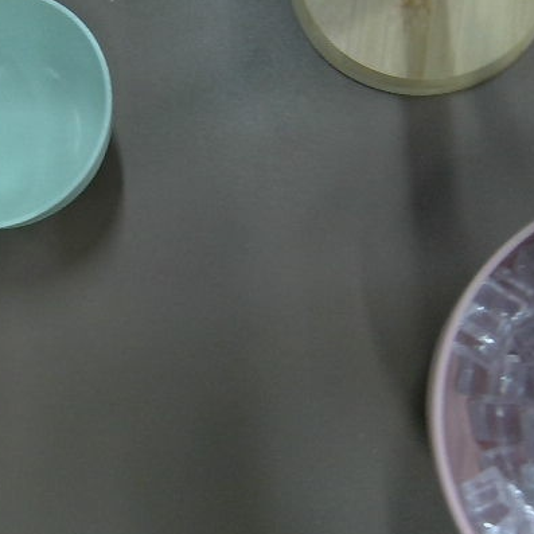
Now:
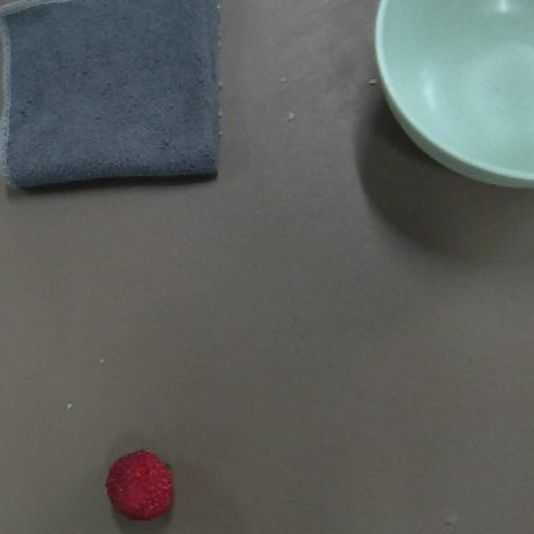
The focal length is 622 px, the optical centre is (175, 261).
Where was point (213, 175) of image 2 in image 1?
out of view
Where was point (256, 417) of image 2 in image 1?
out of view
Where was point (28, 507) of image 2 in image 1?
out of view
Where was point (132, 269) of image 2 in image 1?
out of view
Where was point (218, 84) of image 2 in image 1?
out of view
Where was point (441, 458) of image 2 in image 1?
out of view
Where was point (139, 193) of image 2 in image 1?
out of view
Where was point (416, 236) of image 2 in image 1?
out of view
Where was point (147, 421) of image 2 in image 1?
out of view
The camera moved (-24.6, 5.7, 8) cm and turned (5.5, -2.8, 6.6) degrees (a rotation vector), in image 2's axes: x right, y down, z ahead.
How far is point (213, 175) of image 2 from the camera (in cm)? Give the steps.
Same point in image 1: out of view, so can't triangulate
Depth by eye ~ 33.7 cm
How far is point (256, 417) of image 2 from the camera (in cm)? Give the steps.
Same point in image 1: out of view, so can't triangulate
Depth by eye ~ 30.8 cm
